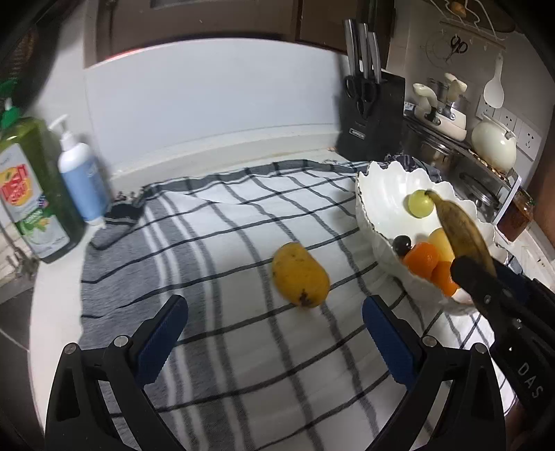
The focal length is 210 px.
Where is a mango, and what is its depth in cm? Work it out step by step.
Location: (300, 279)
Edges: (280, 294), (317, 260)
Size in pixels = sqrt((317 - 280)**2 + (294 - 260)**2) = 50 px
Actual size ~ 4.9 cm
Distance from the camera = focal length * actual size / size in pixels = 210 * 4.9 / 50 = 20.6 cm
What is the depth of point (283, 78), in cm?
33.2
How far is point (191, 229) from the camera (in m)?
0.269
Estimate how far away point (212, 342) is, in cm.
17.2
